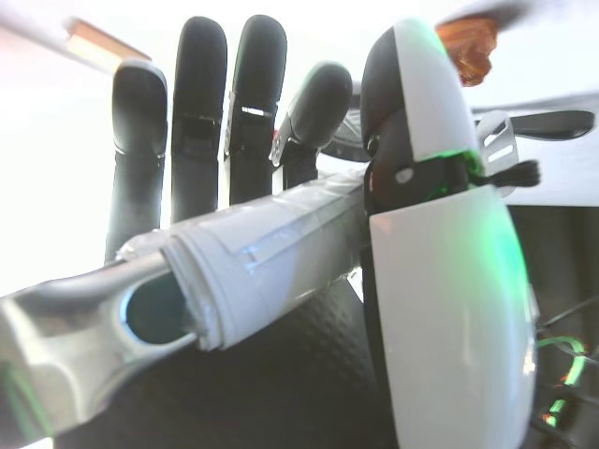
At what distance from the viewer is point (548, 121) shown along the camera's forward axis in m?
0.222

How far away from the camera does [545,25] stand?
0.160 meters

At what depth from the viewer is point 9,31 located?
24.6 centimetres

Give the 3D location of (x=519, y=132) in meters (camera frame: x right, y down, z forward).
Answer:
(0.181, -0.090, 0.238)

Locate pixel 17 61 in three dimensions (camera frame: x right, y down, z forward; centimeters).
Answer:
(-28.1, -17.8, 27.2)

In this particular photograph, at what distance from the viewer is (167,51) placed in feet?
0.835

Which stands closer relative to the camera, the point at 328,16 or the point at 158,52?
the point at 328,16

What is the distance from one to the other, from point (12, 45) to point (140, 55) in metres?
0.129

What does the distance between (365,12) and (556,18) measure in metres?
0.107

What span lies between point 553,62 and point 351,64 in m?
0.138

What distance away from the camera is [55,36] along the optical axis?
0.246 m

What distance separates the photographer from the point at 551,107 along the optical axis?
0.757ft

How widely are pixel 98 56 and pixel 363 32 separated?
0.223m

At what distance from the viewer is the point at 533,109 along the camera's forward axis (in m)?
0.239

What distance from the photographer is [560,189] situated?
42.3 centimetres

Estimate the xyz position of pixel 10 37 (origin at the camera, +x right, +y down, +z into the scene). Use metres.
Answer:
(-0.269, -0.188, 0.252)

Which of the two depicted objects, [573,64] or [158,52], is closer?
[573,64]

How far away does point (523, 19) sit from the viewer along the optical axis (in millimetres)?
159

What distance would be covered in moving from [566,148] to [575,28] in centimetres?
19.0
